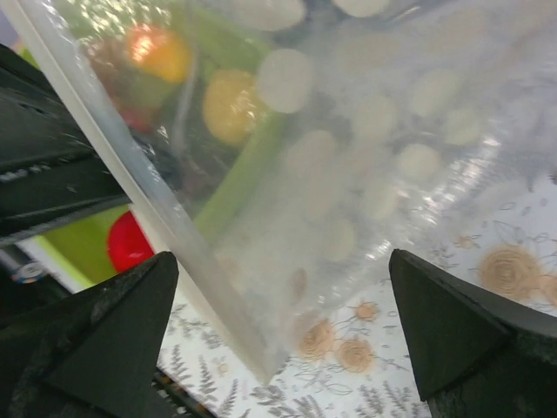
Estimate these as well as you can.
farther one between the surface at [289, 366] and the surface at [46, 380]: the surface at [289, 366]
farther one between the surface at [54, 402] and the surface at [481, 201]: the surface at [481, 201]
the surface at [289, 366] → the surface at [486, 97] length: 30.4 centimetres
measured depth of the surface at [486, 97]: 34.1 centimetres
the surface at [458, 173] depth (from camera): 33.2 centimetres
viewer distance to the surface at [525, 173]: 31.3 centimetres
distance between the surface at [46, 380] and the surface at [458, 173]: 33.8 centimetres
